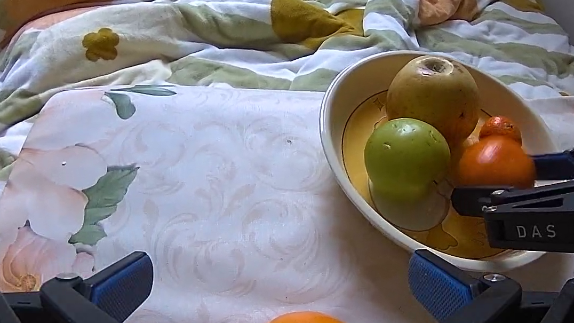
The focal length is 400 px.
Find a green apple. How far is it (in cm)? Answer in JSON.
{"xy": [408, 154], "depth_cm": 21.6}
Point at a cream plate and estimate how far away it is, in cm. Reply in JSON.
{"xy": [355, 98], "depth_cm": 29.0}
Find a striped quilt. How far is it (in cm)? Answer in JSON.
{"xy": [44, 4], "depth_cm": 62.2}
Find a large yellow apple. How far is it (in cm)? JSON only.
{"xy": [435, 91], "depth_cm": 23.9}
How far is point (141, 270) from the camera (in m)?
0.130
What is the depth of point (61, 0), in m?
0.634
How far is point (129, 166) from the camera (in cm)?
25.7
